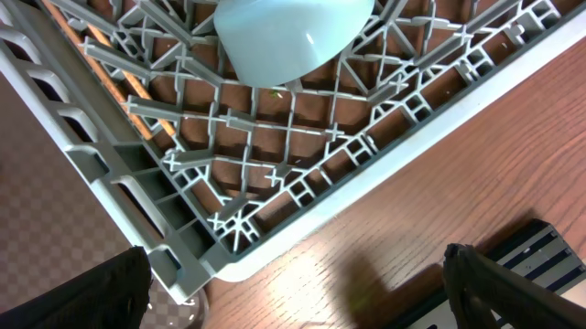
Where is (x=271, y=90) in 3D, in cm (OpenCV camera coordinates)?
(-1.9, -7.1, 29.2)

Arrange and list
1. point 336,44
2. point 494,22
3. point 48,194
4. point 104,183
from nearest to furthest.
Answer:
point 336,44, point 104,183, point 494,22, point 48,194

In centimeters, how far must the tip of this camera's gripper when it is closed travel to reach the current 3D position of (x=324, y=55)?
14.3

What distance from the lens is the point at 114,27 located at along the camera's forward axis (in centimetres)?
28.4

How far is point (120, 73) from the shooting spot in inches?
11.48

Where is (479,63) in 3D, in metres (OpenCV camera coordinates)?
(0.168, -0.089, 0.262)

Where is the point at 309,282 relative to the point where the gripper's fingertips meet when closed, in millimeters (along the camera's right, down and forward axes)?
(20, 89, 212)

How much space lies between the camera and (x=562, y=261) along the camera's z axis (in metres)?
0.27

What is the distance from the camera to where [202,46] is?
0.29 m

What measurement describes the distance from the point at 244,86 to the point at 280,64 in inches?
4.26

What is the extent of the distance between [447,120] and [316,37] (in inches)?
5.77

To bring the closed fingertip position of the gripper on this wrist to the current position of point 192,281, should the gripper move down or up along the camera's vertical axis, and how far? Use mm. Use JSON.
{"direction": "down", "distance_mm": 56}

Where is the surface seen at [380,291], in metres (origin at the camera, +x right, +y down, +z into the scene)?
(0.092, 0.131, 0.302)

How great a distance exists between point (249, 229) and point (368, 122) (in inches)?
6.14

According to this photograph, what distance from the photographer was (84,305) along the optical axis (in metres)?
0.07

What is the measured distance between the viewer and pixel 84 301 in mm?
68

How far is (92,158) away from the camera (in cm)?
22.8

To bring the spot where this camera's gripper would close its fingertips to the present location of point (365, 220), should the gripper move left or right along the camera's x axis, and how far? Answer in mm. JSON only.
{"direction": "right", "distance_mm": 76}

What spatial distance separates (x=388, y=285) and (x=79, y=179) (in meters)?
0.34

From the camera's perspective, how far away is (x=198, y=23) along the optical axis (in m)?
0.29

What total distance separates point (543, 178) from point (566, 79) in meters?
0.09

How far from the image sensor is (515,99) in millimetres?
278

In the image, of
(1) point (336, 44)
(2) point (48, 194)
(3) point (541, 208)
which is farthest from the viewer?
(2) point (48, 194)

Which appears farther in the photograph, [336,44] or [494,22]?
[494,22]

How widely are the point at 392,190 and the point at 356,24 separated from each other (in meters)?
0.17

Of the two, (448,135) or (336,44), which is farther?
(448,135)

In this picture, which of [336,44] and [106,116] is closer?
[336,44]
